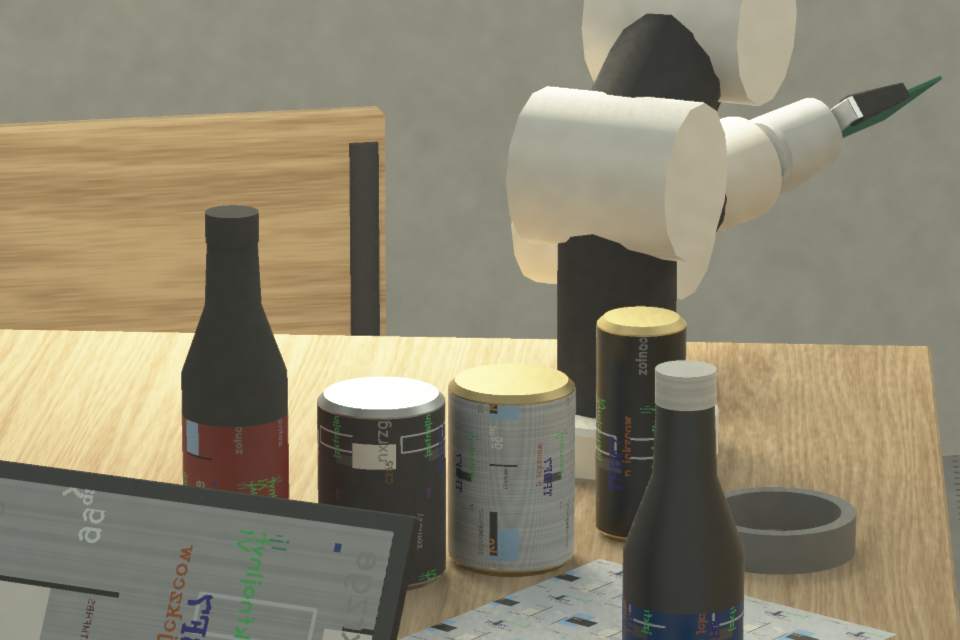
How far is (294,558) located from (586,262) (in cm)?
67.1

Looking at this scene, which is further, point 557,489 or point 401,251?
point 401,251

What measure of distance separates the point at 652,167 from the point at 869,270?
10.460 ft

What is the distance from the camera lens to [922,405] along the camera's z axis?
2.908m

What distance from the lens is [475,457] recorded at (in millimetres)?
2553

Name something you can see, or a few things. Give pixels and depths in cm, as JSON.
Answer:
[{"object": "bottle", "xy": [684, 523], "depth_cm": 215.3}]

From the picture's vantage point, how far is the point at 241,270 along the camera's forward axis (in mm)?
2456

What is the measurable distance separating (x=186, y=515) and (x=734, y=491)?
1.971 feet

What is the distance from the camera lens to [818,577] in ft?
8.429

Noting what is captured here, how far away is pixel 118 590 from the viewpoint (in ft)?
6.978

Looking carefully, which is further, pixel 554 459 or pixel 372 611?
pixel 554 459

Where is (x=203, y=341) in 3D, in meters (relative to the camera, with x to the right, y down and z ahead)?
(-0.154, 0.012, 2.465)

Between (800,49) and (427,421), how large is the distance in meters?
3.282

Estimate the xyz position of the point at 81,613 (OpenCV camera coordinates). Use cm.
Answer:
(-19.2, 14.1, 213.1)

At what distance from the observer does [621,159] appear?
8.851ft

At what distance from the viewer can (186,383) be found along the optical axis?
2.472m

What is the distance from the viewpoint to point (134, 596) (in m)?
2.123
